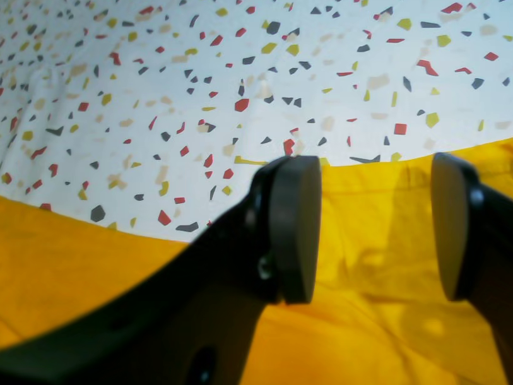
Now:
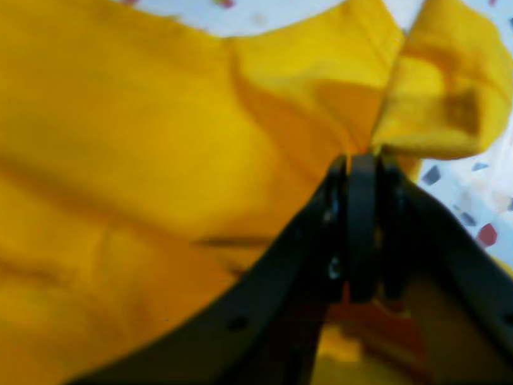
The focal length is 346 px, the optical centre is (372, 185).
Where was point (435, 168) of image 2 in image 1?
hidden
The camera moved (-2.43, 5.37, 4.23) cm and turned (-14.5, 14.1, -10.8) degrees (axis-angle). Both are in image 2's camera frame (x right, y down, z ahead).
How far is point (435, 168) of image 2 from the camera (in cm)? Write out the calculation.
Match in image 1: hidden, so can't triangulate
Estimated depth ≈ 20.5 cm
